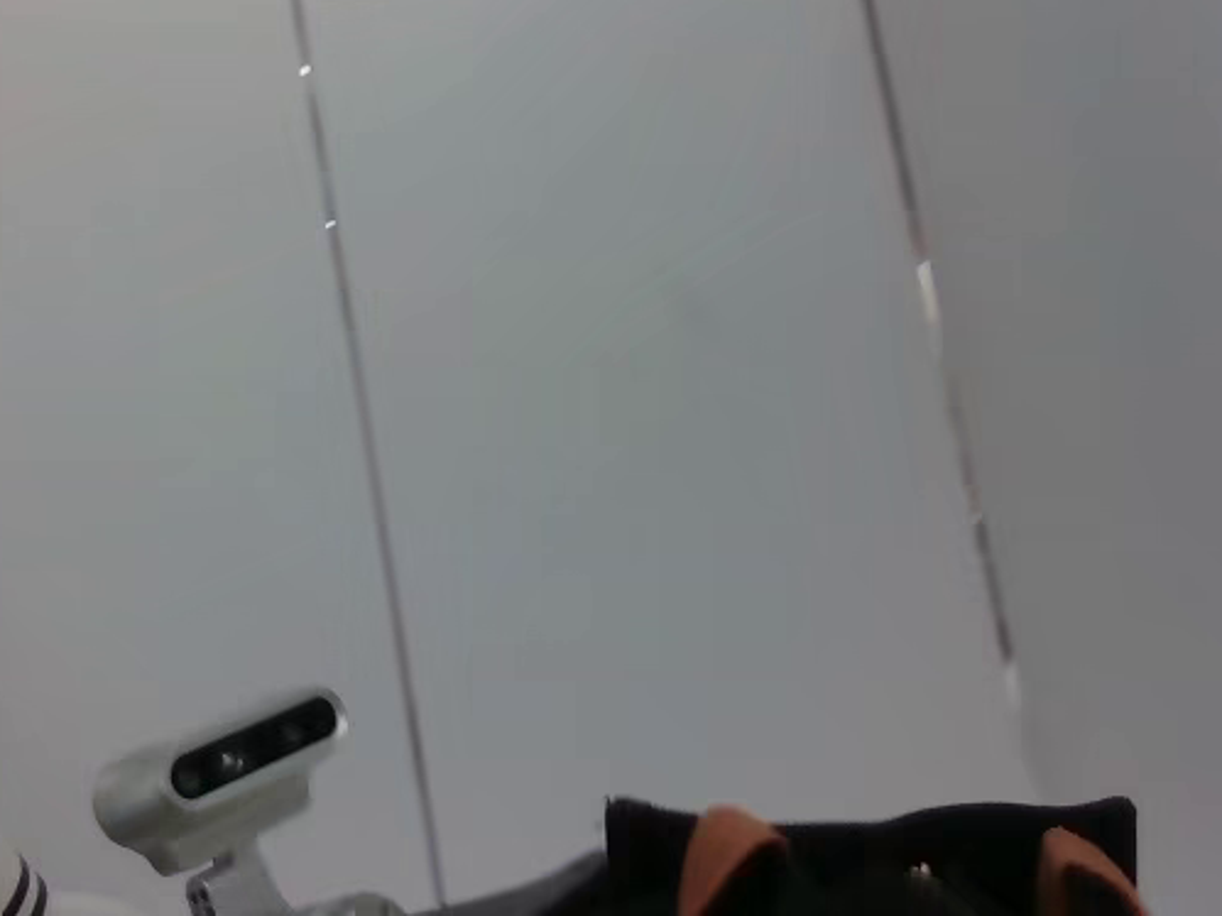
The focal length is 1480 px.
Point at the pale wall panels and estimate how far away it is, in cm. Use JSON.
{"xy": [620, 231], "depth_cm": 97.2}
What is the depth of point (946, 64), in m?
0.966
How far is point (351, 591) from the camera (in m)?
0.904
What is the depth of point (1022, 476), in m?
0.947
